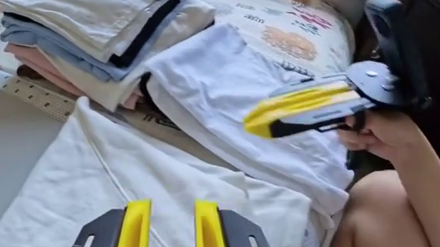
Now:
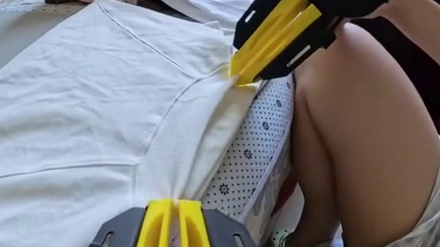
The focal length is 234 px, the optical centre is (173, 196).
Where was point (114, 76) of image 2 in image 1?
out of view
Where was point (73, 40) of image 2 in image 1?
[64, 210]
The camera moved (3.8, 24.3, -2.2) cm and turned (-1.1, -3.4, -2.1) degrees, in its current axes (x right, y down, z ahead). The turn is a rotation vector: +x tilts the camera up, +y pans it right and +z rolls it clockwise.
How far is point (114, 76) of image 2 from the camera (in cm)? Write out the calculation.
Same point in image 1: out of view, so can't triangulate
Depth ≈ 24.7 cm
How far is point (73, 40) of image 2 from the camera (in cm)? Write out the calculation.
Same point in image 1: (64, 210)
Lens distortion: too large to triangulate
Depth ≈ 29.0 cm
